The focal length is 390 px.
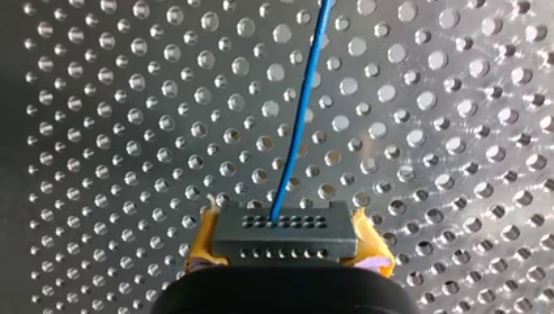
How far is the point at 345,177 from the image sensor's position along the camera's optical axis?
0.23 meters

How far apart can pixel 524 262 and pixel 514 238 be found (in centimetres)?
1.5

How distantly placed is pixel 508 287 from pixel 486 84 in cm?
11.5

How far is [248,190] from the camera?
236 mm

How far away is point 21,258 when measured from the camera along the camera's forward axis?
28.2 cm

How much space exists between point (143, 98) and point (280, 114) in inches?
3.25

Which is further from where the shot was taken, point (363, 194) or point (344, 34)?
point (363, 194)

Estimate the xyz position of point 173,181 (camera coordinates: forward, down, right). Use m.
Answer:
(0.243, 0.008, -0.065)

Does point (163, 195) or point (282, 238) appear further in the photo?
point (163, 195)

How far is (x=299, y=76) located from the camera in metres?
0.21

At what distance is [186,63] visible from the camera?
22.2cm

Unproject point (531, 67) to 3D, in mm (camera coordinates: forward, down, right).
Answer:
(191, -49, 122)

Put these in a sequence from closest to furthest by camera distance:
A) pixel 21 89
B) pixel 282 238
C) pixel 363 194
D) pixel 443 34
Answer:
pixel 282 238
pixel 443 34
pixel 363 194
pixel 21 89

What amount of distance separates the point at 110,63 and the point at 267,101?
0.10 metres

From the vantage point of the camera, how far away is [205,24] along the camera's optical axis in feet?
0.70

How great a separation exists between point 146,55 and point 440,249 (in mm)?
200

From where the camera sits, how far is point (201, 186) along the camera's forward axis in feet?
0.79

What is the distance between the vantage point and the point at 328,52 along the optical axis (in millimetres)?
207

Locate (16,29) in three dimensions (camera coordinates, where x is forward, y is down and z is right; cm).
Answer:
(23.5, -8.3, -15.7)

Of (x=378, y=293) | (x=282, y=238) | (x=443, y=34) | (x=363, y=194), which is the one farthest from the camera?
(x=363, y=194)

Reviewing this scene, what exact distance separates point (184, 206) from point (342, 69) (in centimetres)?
12.6

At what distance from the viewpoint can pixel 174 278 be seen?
26.4cm

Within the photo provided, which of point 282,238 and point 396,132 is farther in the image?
point 396,132
